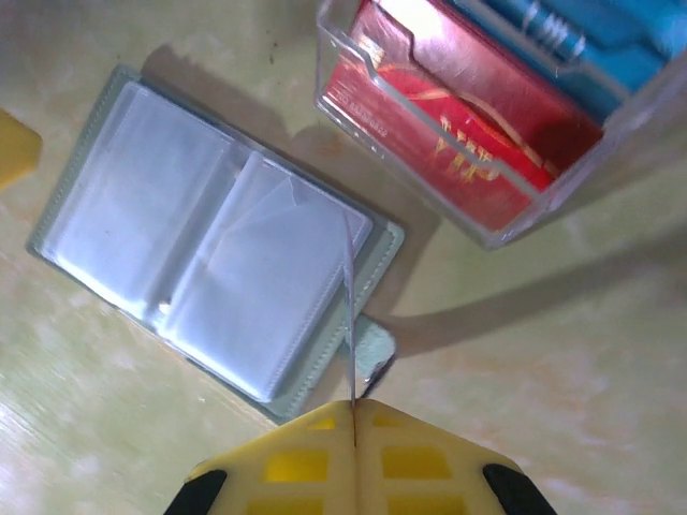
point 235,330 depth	7.4 inches
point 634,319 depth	6.7 inches
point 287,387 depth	7.3 inches
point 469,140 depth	6.0 inches
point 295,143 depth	7.5 inches
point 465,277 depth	7.1 inches
